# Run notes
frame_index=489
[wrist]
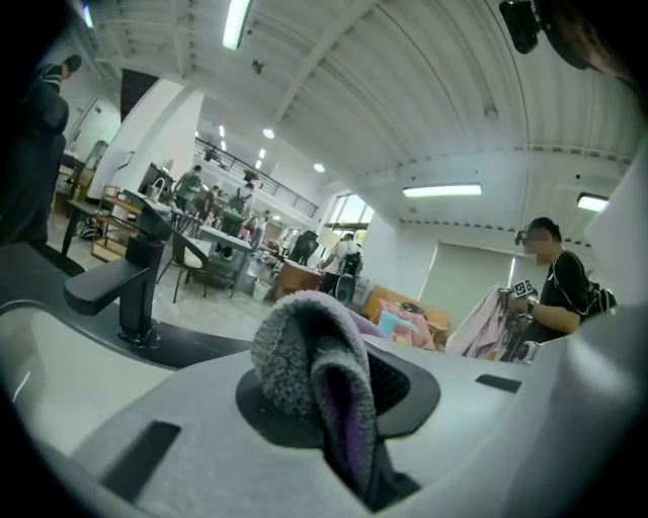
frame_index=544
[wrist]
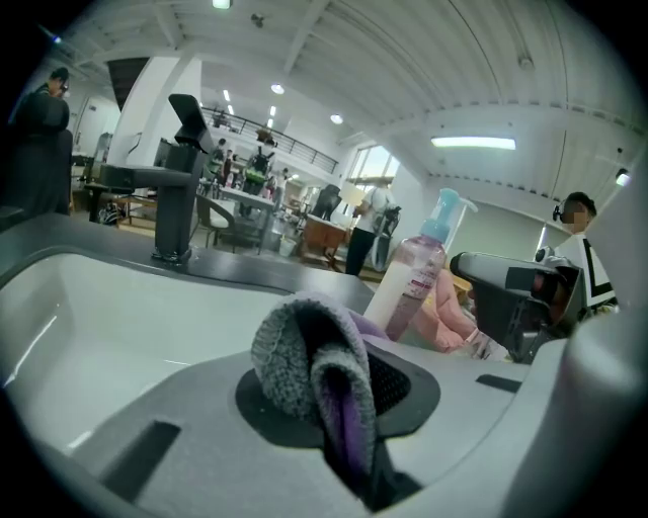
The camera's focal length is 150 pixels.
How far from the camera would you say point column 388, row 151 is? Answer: About 269cm
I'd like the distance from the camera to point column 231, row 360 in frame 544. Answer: About 11cm
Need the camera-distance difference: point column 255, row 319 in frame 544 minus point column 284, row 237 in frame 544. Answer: About -225cm
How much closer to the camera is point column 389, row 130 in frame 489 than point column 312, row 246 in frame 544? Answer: 99cm
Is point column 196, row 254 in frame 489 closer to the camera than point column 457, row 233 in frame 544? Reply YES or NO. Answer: YES
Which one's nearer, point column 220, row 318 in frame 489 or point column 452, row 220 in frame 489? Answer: Point column 220, row 318 in frame 489
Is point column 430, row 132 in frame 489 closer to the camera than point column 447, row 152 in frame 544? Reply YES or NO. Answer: YES
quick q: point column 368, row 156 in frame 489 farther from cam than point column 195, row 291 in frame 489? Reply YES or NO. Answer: YES
